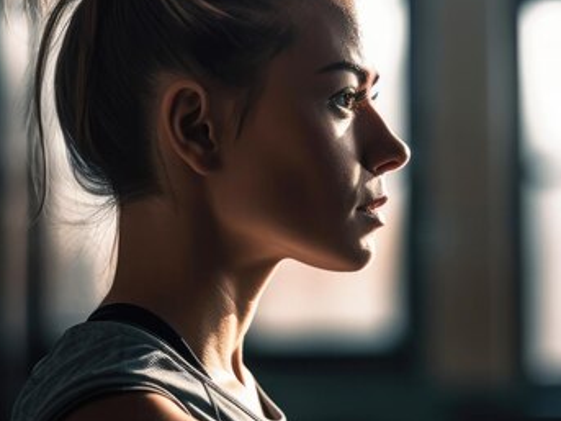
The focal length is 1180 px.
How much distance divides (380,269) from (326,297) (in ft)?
0.66

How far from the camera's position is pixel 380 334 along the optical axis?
386 centimetres

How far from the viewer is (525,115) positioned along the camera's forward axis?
12.5ft

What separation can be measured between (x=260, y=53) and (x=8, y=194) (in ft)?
10.8

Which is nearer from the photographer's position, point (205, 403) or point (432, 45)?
point (205, 403)

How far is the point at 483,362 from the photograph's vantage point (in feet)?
12.2

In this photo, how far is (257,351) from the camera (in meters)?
3.88

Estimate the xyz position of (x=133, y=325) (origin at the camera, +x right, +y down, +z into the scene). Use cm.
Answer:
(-9, 7, 75)

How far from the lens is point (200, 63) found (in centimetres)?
78

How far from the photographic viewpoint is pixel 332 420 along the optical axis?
151 inches

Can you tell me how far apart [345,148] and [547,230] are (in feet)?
10.3

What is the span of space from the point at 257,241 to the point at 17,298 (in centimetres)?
327

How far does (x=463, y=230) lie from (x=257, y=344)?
0.77 meters

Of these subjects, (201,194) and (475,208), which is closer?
(201,194)

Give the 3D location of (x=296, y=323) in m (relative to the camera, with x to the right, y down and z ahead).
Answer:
(0.05, 0.37, 3.88)

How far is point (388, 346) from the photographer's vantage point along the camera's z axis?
12.6 ft

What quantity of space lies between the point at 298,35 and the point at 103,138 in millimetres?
152

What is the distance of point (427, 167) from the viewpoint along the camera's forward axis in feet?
12.5

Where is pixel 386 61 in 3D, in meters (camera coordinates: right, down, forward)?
(0.34, -0.48, 3.79)

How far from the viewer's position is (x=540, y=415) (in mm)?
3715
